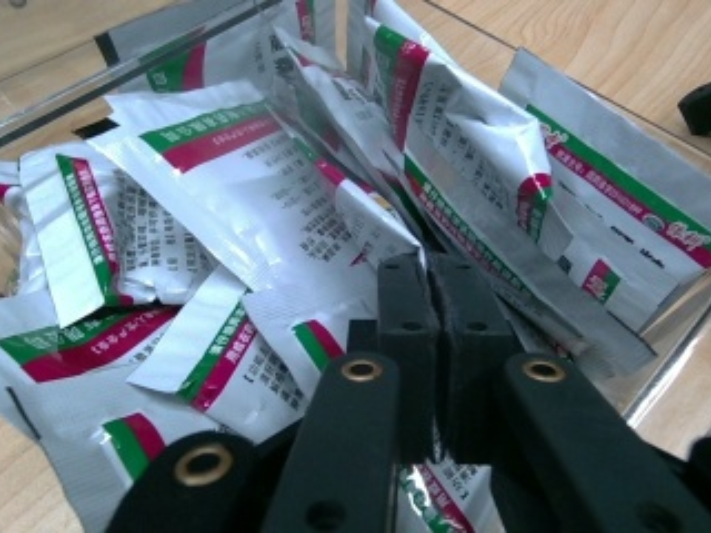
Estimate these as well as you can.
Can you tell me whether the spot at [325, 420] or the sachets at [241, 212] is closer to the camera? spot at [325, 420]
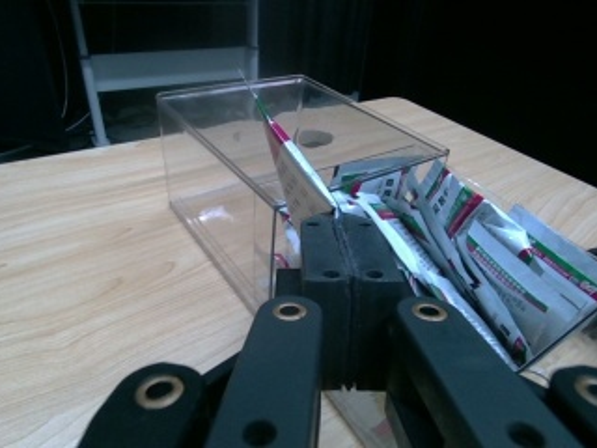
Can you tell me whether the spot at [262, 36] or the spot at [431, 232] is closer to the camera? spot at [431, 232]
